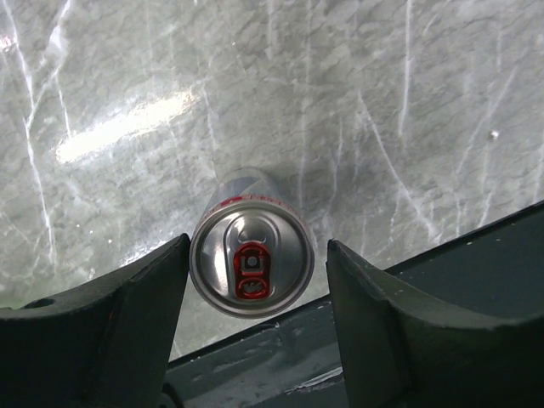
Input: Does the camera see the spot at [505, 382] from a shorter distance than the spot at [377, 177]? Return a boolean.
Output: true
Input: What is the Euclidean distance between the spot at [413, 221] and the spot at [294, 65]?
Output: about 16.2 cm
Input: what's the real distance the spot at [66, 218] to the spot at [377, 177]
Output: about 24.8 cm
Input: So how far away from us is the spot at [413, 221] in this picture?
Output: about 28.3 cm
